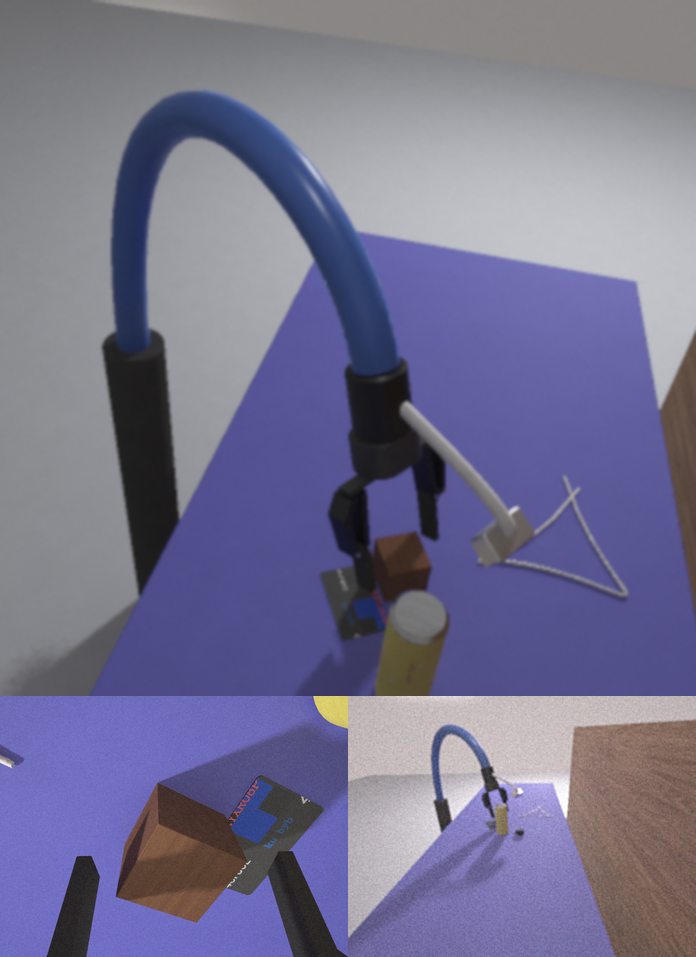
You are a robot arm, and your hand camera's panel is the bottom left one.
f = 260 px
**Work out how far the card seen at (x=267, y=828) is from the camera's viewpoint. Use m.**
Close to 0.176 m.

**Measure how far the block seen at (x=178, y=856) and the spot at pixel (x=315, y=854) are from each other. Use m.**
I'd say 0.123 m.

**What's the depth of the spot at pixel (x=315, y=854) in this frame? Use m.**
0.191 m.

**How far off is the block seen at (x=178, y=856) from whoever took this picture? Use m.**
It's roughly 0.123 m from the lens.

**Does the camera see the spot at pixel (x=144, y=946) from a shorter distance than the spot at pixel (x=43, y=841)? Yes or no?**
no

**For this photo, is the spot at pixel (x=122, y=954) or the spot at pixel (x=151, y=806) closer to the camera?**
The spot at pixel (x=151, y=806).

**Roughly how far is the spot at pixel (x=122, y=954) from the card seen at (x=267, y=828) in the actual scene? Use m.**
About 0.171 m.

**Not the pixel distance, the real one: how far is the spot at pixel (x=144, y=946) from the spot at pixel (x=43, y=841)? Use m.**
Just about 0.130 m.

